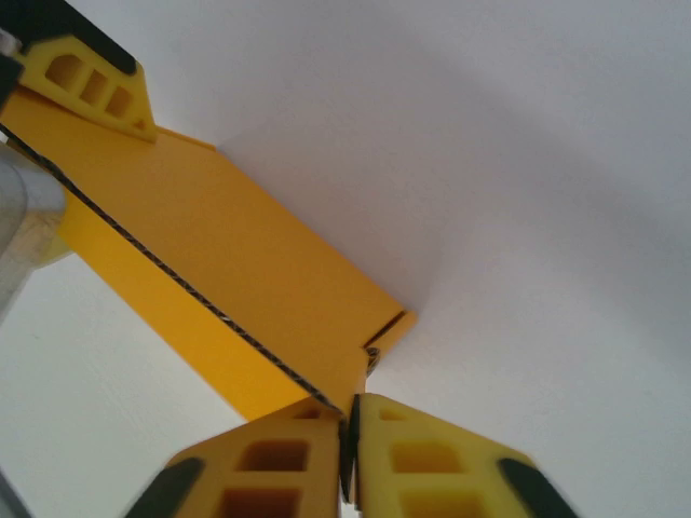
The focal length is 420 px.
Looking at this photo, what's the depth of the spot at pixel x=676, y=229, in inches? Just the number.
7.5

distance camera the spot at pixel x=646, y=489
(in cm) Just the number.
19.0

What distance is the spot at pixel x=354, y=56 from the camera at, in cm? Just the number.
23.1

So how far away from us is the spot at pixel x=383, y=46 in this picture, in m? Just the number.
0.227

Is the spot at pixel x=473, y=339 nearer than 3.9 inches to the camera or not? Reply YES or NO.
NO.

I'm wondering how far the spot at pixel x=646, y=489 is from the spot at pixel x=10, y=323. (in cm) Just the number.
38.6

